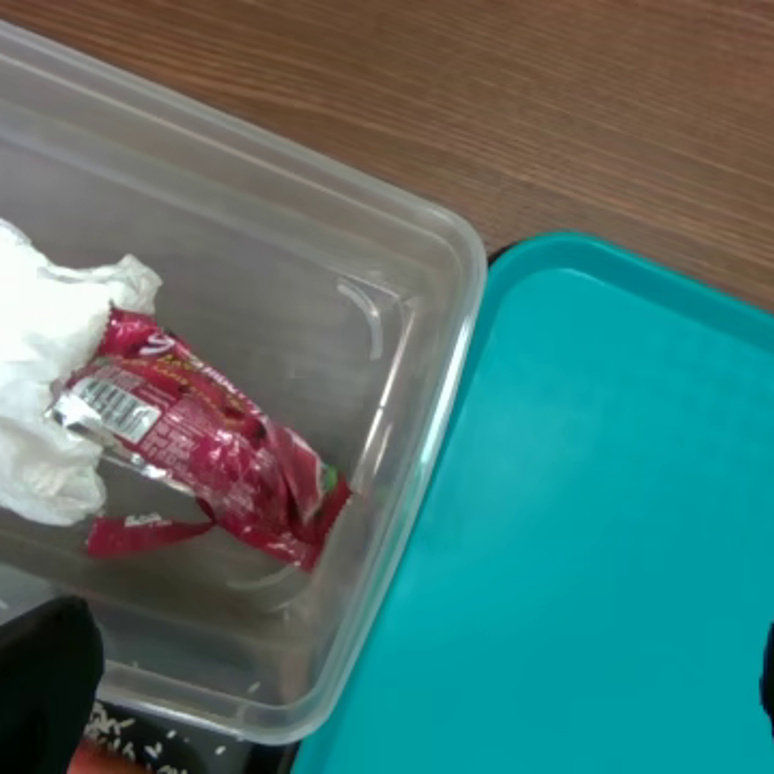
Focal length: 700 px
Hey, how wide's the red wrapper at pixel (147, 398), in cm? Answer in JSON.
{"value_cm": 4.1}
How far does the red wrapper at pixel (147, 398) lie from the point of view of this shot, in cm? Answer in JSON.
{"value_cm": 25.1}
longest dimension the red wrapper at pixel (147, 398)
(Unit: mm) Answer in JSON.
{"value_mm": 121}
